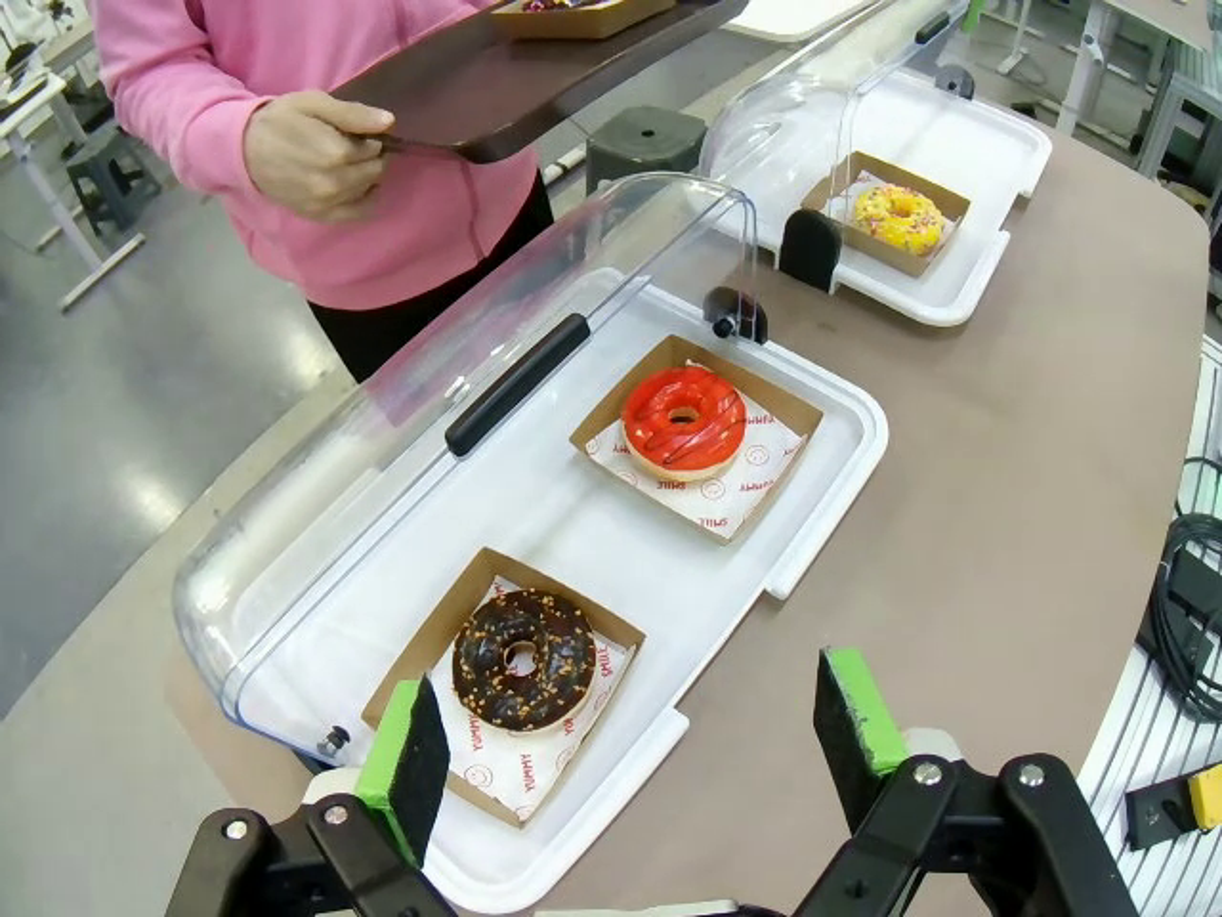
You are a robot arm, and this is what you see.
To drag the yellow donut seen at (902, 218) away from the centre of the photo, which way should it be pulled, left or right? right
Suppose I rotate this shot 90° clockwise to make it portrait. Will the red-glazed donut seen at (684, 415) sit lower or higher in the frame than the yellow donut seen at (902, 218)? higher
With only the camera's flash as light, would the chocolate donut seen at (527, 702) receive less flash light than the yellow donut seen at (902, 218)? no
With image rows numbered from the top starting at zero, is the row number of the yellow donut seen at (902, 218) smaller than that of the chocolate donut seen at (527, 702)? yes
